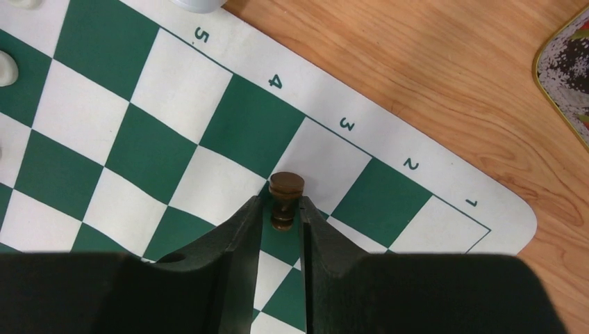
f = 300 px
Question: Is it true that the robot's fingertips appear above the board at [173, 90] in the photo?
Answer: no

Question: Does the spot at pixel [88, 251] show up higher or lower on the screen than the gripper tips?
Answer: lower

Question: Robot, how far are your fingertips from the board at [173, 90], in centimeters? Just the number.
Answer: 7.3

